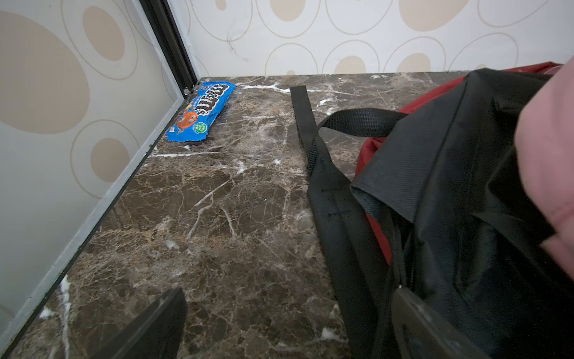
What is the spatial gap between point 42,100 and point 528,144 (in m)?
0.411

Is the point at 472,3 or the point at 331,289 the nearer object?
the point at 331,289

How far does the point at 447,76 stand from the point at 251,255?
1.280 feet

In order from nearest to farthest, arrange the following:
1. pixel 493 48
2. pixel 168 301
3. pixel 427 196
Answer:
pixel 168 301, pixel 427 196, pixel 493 48

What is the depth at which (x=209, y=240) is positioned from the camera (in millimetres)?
200

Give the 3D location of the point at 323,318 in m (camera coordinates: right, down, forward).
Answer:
(0.026, 0.094, 0.154)

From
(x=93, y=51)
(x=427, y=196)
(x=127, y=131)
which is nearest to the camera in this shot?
(x=427, y=196)

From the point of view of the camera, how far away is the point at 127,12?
1.041 feet

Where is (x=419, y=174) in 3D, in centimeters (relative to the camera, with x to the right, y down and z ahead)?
(9.0, -0.3, 14.4)

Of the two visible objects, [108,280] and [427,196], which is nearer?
[427,196]

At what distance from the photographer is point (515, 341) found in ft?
0.336

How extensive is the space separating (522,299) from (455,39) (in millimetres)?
408

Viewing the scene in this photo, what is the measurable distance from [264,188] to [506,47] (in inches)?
18.29

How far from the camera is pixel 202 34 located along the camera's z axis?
1.255 ft

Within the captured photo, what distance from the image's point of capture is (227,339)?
0.498 feet

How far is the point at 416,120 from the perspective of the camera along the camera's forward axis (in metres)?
0.165

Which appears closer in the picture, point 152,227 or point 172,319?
point 172,319

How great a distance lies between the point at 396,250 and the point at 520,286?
2.29 inches

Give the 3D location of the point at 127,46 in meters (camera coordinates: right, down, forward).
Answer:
(-0.239, -0.187, 0.318)

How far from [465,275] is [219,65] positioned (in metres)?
0.460

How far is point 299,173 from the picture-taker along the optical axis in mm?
240

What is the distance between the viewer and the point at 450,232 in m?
0.128

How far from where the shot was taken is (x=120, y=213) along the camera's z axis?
0.227 m
